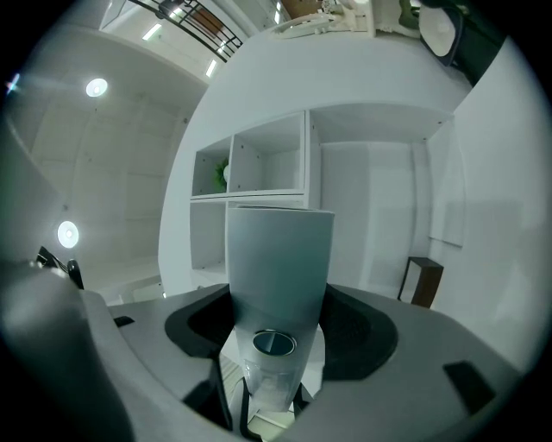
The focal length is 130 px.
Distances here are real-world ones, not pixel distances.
How far is the spot at pixel column 159, row 208 located from the spot at pixel column 373, row 274? -> ~5.425 m
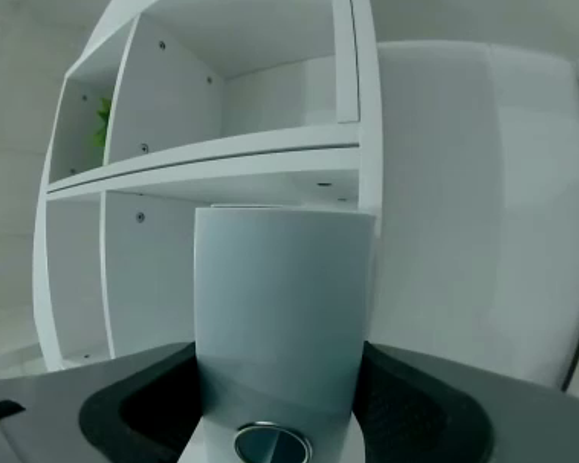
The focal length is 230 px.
How far is the spot at pixel column 249, row 153 located from the spot at pixel column 306, row 22? -> ~0.311 m
